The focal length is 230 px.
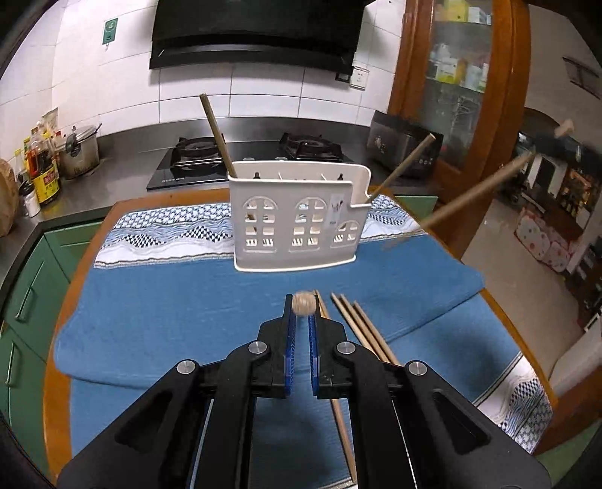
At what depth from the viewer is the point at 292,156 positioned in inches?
32.62

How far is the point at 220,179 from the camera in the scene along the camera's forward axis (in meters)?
0.61

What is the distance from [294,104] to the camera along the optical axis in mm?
956

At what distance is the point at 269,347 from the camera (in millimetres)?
78

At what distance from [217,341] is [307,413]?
0.416 ft

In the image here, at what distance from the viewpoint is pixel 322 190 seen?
0.27 m

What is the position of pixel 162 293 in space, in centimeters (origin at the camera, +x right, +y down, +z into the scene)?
(-19.2, 6.9, 26.8)

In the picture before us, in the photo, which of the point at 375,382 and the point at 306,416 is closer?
the point at 375,382

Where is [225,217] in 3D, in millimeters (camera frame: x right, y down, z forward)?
(-146, -48, 420)

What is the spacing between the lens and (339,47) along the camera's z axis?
0.75m

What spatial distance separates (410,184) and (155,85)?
115.5cm

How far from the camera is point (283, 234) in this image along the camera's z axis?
0.978 ft

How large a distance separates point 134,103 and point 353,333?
1154 mm

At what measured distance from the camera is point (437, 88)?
810 mm

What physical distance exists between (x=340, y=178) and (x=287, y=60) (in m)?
0.81

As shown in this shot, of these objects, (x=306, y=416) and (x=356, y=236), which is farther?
(x=356, y=236)

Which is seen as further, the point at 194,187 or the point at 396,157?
the point at 396,157

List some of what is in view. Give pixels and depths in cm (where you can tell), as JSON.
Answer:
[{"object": "white holder", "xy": [297, 222], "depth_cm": 28.9}, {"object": "blue cloth", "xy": [169, 301], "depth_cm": 26.2}, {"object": "desk", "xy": [73, 286]}, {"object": "chopstick", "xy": [304, 304]}]
